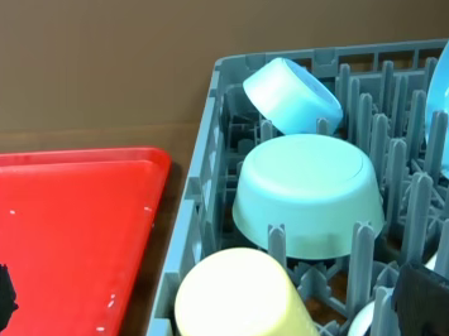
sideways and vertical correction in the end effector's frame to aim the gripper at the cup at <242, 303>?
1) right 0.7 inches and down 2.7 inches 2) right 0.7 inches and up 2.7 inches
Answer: 1)
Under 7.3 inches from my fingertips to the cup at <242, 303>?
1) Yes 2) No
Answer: 1)
